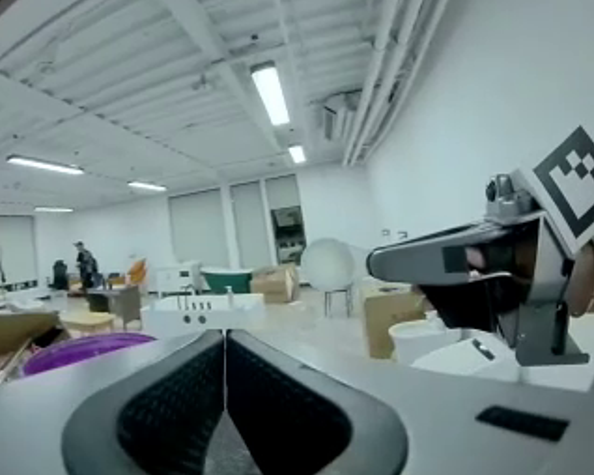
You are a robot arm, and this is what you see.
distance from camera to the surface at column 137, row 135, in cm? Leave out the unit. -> 298.6
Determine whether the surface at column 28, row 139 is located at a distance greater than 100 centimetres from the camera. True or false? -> true
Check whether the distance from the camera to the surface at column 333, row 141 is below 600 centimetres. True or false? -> true
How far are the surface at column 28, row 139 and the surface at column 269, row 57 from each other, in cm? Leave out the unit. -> 291.3
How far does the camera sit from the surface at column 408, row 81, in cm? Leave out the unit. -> 229.3
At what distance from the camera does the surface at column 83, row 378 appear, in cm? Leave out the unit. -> 6.2
